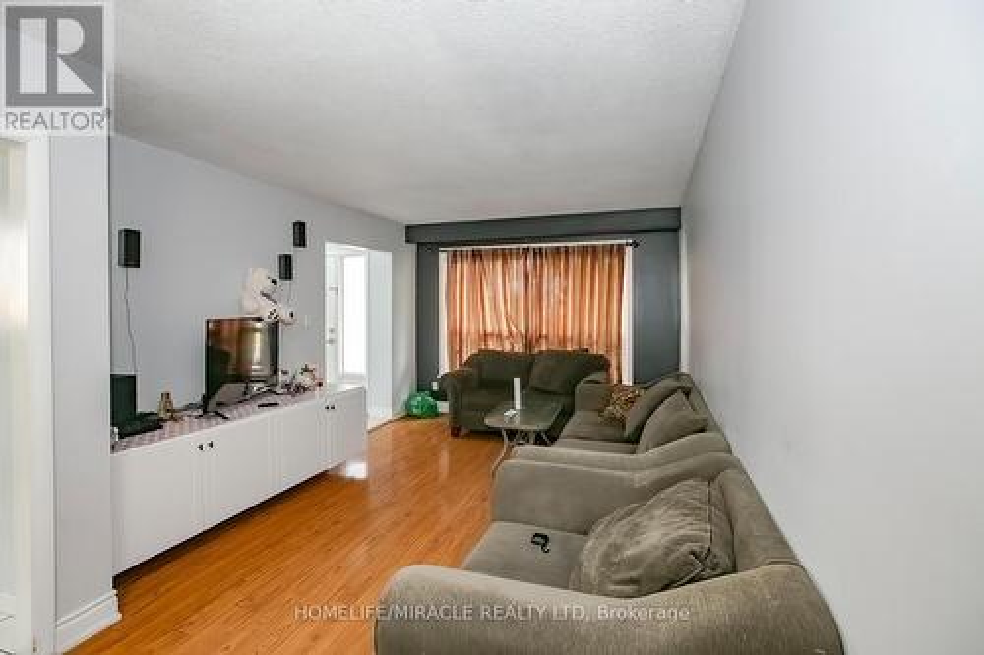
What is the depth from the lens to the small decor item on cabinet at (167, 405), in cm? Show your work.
Edges: (166, 390), (166, 420)
Physical span across the line of sight ≈ 18.2 cm
Span in pixels = 420 - 390 = 30 px
Focal length ≈ 500 px
Distance from the camera = focal length × physical span / span in pixels = 500 × 18.2 / 30 = 303.3 cm
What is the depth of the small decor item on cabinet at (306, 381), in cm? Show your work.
Edges: (289, 381), (323, 381)
Physical span across the line of sight ≈ 28.0 cm
Span in pixels = 323 - 289 = 34 px
Distance from the camera = focal length × physical span / span in pixels = 500 × 28.0 / 34 = 411.8 cm
